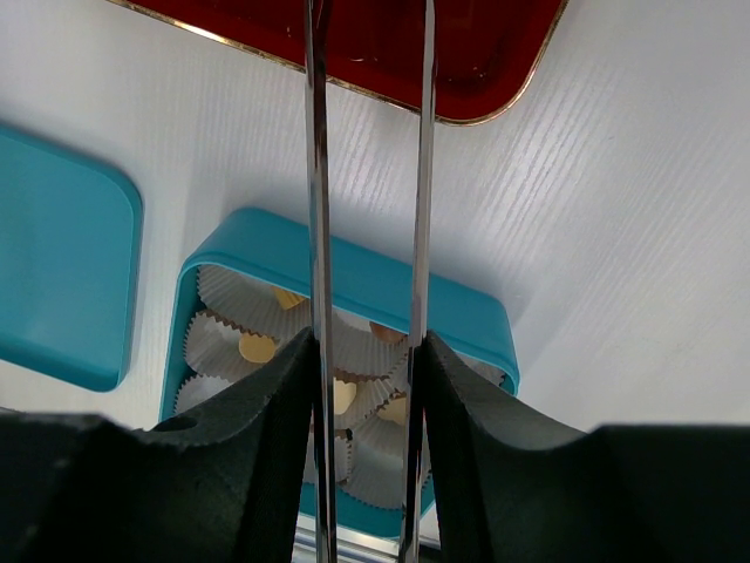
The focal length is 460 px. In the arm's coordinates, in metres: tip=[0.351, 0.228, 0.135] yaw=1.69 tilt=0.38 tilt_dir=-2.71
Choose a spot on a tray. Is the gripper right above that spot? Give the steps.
Tray: pixel (493, 41)
Where the gripper would land: (398, 208)
Error right in the picture ≈ 0.040 m
Error up in the picture ≈ 0.083 m
Picture right, in the arm's axes = (cos(yaw), sin(yaw)) = (cos(1.69), sin(1.69)) = (-0.119, 0.993)
Picture up, in the arm's axes = (-sin(yaw), cos(yaw)) = (-0.993, -0.119)
Move = error right · picture right + error up · picture up = 0.040 · (-0.119, 0.993) + 0.083 · (-0.993, -0.119) = (-0.087, 0.030) m
Target = tip + move = (0.351, 0.228) + (-0.087, 0.030) = (0.264, 0.258) m
Distance to move = √((-0.087)² + 0.030²) = 0.092 m
Lined up (within 0.02 m)? 0.092 ≥ 0.02, so no
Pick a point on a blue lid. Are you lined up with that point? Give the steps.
Blue lid: pixel (72, 211)
Where the gripper would land: (398, 208)
Error right in the picture ≈ -0.197 m
Error up in the picture ≈ -0.012 m
Picture right, in the arm's axes = (cos(yaw), sin(yaw)) = (cos(1.69), sin(1.69)) = (-0.119, 0.993)
Picture up, in the arm's axes = (-sin(yaw), cos(yaw)) = (-0.993, -0.119)
Move = error right · picture right + error up · picture up = -0.197 · (-0.119, 0.993) + (-0.012) · (-0.993, -0.119) = (0.035, -0.194) m
Target = tip + move = (0.351, 0.228) + (0.035, -0.194) = (0.386, 0.034) m
Distance to move = √(0.035² + (-0.194)²) = 0.197 m
Lined up (within 0.02 m)? 0.197 ≥ 0.02, so no
